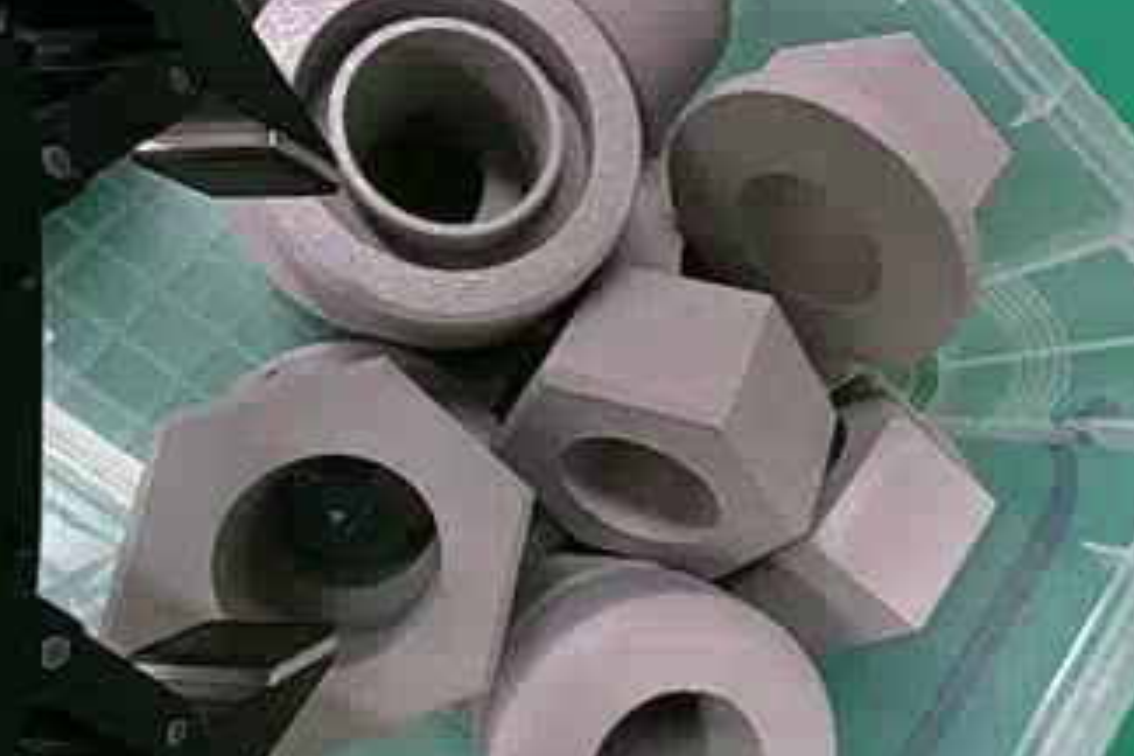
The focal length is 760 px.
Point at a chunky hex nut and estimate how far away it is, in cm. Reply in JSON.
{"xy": [670, 428], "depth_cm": 19.3}
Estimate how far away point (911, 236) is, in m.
0.191
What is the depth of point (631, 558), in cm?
24.7
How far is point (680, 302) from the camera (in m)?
0.209
